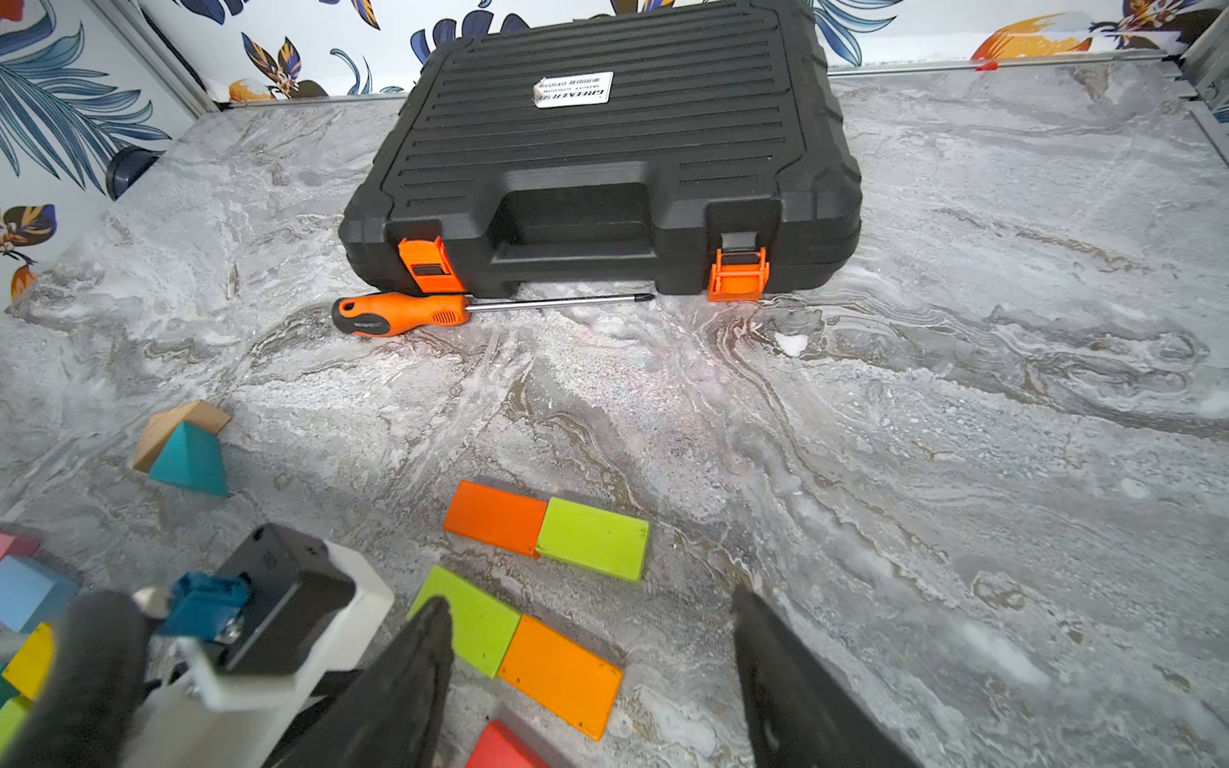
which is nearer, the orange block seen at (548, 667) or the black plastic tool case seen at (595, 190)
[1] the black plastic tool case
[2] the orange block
2
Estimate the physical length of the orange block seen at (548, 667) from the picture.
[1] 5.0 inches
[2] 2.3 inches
2
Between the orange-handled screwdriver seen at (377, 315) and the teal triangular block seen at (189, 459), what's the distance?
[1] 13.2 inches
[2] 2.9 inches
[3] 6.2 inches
3
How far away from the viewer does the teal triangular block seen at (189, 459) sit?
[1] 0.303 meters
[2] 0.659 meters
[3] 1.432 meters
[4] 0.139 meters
1
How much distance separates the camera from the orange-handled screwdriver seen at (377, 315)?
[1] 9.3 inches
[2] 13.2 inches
2
